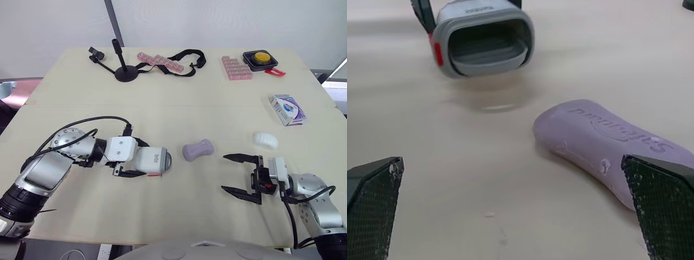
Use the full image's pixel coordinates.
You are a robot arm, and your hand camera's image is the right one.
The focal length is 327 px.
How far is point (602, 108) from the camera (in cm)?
19.0
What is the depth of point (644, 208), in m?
0.091
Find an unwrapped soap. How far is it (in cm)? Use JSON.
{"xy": [615, 143], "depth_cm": 16.3}
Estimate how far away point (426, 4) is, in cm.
27.0
